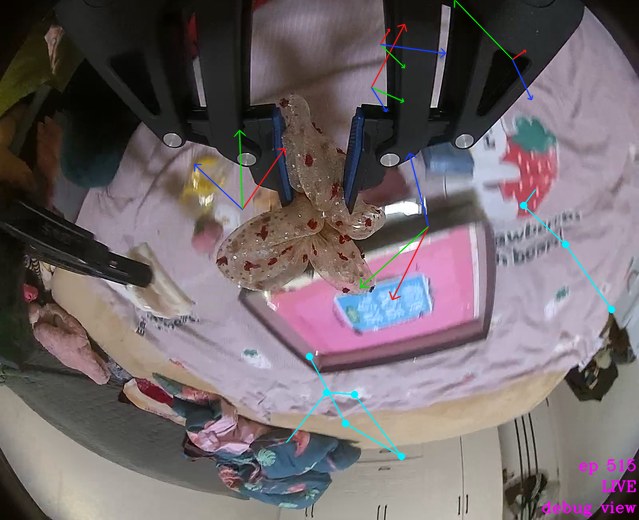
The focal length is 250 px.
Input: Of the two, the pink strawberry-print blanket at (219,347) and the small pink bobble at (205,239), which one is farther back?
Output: The pink strawberry-print blanket
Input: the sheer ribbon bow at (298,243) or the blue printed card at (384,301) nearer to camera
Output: The sheer ribbon bow
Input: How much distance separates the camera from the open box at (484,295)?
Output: 281 mm
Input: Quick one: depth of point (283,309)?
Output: 361 mm
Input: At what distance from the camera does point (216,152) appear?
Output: 206 mm
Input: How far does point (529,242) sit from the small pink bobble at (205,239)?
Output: 391 mm
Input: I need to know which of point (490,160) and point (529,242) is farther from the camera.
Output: Point (529,242)
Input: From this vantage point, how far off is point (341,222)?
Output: 127 mm
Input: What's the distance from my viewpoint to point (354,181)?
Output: 91 mm
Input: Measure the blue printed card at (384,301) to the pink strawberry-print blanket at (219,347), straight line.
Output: 339 mm
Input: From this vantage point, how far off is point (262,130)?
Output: 66 mm
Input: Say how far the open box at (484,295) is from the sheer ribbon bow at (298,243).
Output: 286 mm
